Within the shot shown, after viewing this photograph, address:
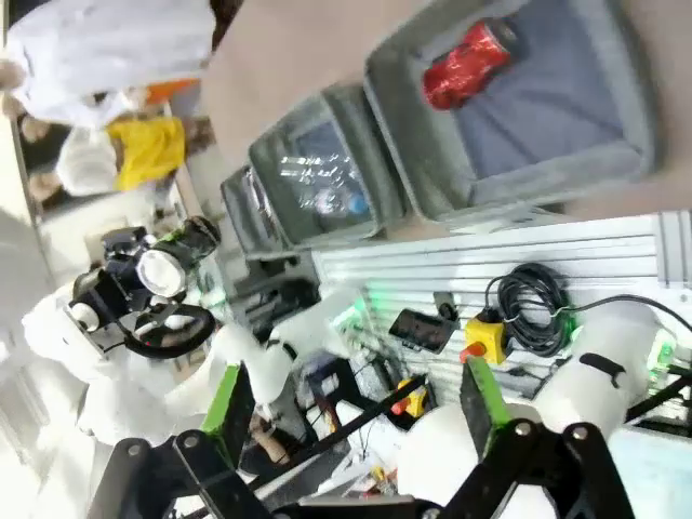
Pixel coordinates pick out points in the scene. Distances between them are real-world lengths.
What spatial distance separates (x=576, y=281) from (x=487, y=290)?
17.4cm

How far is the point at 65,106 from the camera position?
1.020 m

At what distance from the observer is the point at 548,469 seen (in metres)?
0.084

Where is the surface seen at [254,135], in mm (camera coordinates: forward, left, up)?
(925, 231, 328)

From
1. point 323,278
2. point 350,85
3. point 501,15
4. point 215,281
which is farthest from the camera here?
point 215,281

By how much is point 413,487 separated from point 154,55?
1279mm

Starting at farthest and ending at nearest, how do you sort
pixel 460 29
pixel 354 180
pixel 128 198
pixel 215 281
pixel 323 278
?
pixel 128 198
pixel 215 281
pixel 323 278
pixel 354 180
pixel 460 29

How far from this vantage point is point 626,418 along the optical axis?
15.45 inches

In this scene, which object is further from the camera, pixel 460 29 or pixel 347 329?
pixel 347 329

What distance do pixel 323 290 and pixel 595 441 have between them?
3.855ft

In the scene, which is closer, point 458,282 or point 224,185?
point 458,282

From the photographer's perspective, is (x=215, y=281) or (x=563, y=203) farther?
(x=215, y=281)

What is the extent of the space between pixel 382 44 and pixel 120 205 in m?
6.073

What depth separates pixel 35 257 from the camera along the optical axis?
14.038 ft

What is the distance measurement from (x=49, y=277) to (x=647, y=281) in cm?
640.3

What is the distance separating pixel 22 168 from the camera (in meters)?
4.221

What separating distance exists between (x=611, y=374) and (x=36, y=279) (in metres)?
5.772

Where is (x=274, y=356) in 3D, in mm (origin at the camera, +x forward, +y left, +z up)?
(1034, 198, -244)

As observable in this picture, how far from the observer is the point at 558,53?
30.4cm

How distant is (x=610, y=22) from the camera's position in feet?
0.776

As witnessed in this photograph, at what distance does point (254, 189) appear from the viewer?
1050mm

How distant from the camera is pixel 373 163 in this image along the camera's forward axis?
528mm

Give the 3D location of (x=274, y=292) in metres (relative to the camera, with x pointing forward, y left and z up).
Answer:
(2.574, 0.484, -0.172)
